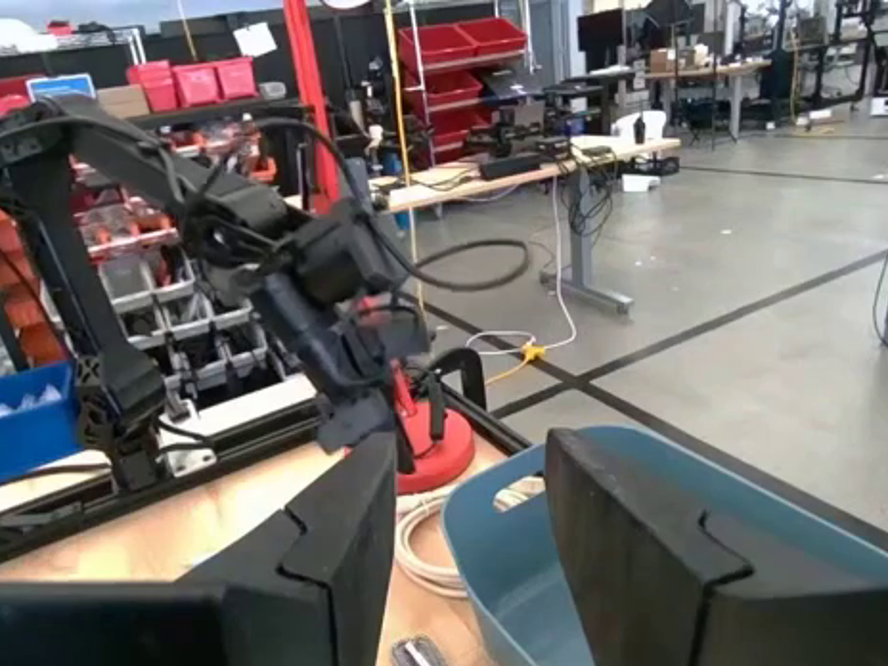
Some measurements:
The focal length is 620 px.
How far does the TCP still need to travel forward to reach the level of the teal plastic bin at x=502, y=542, in centimeters? No need to be exact.

30

Is the teal plastic bin at x=502, y=542 to your left, gripper-wise?

no

Report the teal plastic bin at x=502, y=542's offset above or below the gripper's aim line in the end effector's frame. Use centimeters. No need to be exact.

down 25

